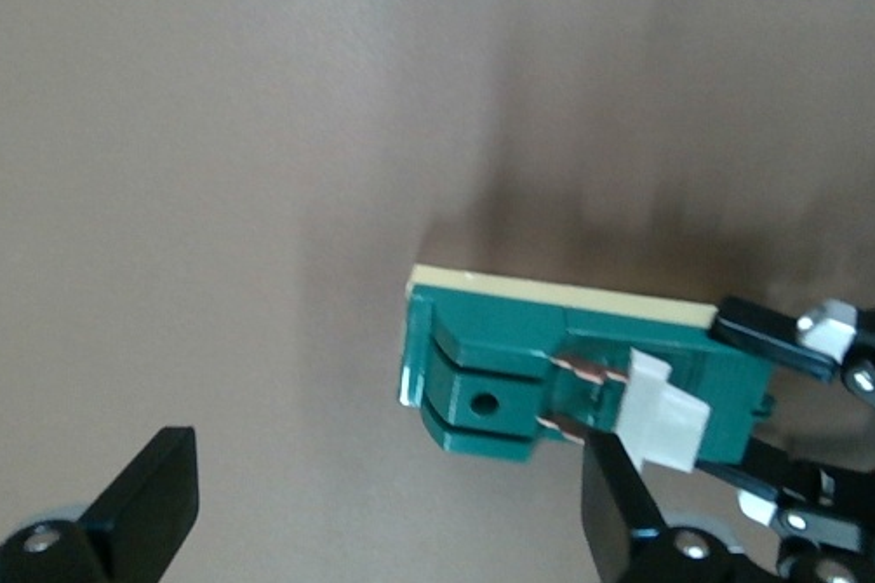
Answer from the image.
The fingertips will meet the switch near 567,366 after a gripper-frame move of 5.0 centimeters right, 0.4 centimeters up and 4.4 centimeters forward.
